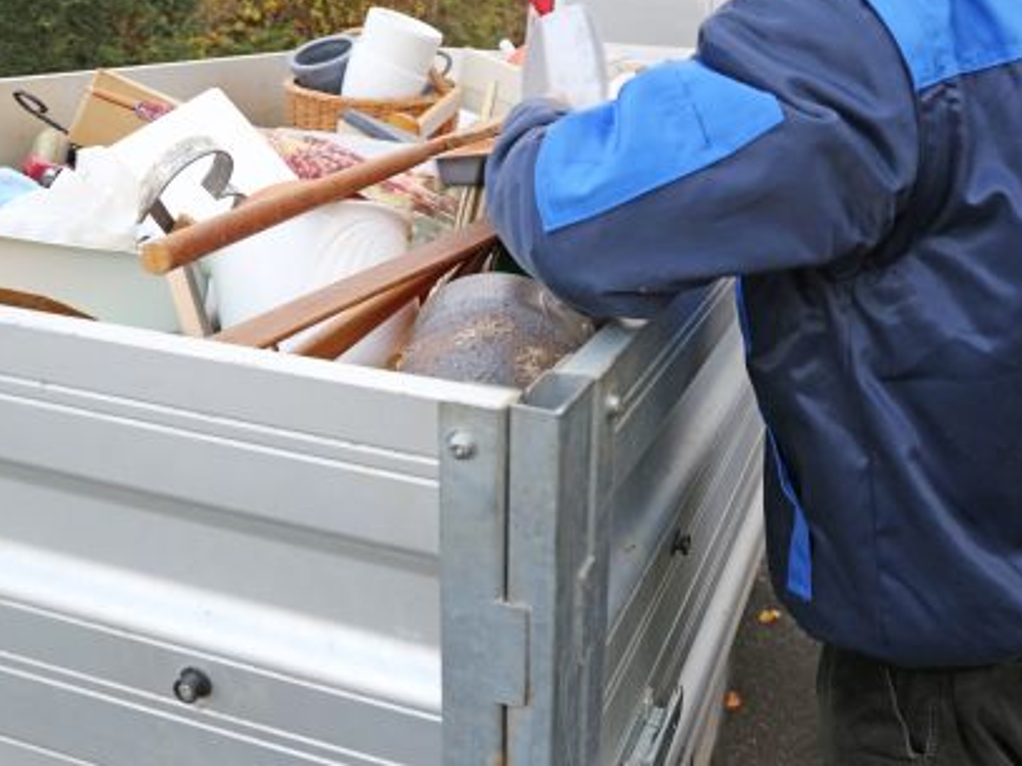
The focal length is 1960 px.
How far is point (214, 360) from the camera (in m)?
1.92
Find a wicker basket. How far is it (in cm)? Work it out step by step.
Position in the image: (385, 111)
Edge pixels: (287, 109), (453, 116)
Apparent span = √((453 − 287)² + (116 − 109)²) = 166 px
True span ≈ 27.0 cm
Depth = focal length × true span ÷ apparent span = 1960 × 27.0 ÷ 166 = 318.8 cm
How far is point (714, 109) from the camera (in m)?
1.98
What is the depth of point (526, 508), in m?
1.85
